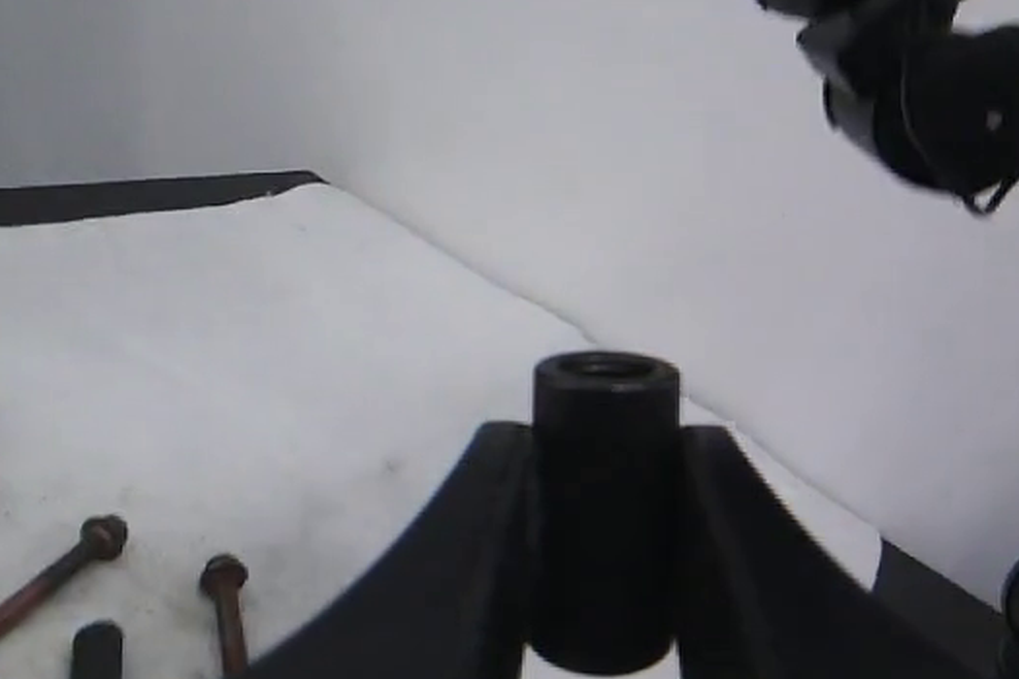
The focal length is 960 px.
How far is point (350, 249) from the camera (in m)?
0.82
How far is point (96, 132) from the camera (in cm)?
104.8
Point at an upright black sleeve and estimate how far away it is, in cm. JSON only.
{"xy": [600, 563], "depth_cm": 10.4}
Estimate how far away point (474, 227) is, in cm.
88.0
